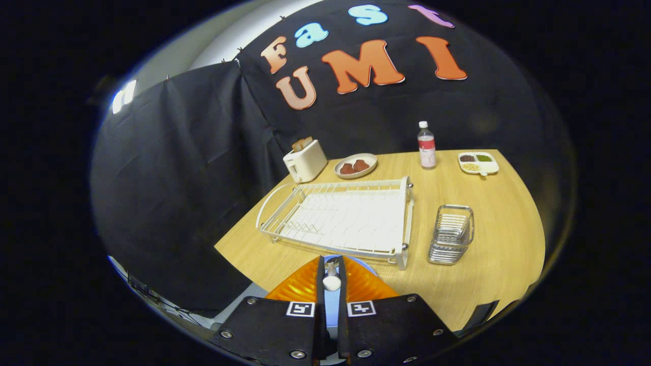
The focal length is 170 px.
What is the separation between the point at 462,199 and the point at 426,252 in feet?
0.690

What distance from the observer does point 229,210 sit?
95.8 cm

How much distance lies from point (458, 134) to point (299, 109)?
0.880 metres

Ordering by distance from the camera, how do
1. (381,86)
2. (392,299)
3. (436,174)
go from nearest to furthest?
(392,299)
(436,174)
(381,86)

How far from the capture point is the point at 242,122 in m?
0.985

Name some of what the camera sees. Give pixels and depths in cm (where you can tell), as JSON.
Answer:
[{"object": "tabletop", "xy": [488, 239]}, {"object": "spoon", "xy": [331, 282], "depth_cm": 9.5}, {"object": "pale blue plate", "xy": [331, 307]}]

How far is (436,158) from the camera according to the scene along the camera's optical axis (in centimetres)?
56.9

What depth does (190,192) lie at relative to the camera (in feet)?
2.424

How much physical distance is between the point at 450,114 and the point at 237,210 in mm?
1367

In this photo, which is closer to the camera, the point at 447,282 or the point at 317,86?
the point at 447,282

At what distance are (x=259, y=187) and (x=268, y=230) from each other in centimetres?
69.5

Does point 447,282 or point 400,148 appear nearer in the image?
point 447,282

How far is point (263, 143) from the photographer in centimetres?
110.6

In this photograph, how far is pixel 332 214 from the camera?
488 mm

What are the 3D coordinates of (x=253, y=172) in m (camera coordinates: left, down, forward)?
(0.554, -0.142, 1.097)

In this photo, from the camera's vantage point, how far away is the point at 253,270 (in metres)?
0.384

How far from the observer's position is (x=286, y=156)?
2.435 feet

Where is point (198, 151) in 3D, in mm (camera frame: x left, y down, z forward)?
(818, -267, 764)
